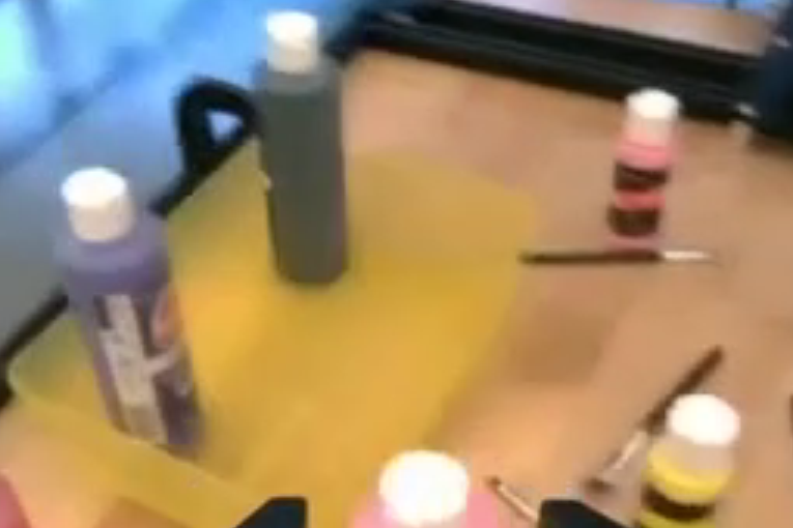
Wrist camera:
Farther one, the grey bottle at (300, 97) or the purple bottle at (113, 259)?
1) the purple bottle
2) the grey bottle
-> 2)
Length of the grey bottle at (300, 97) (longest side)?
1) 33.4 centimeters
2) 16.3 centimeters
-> 2)
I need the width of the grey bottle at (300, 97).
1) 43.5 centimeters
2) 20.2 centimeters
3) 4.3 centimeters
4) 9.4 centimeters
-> 3)
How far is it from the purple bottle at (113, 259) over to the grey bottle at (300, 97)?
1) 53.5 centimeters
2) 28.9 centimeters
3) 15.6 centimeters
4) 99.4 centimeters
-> 3)
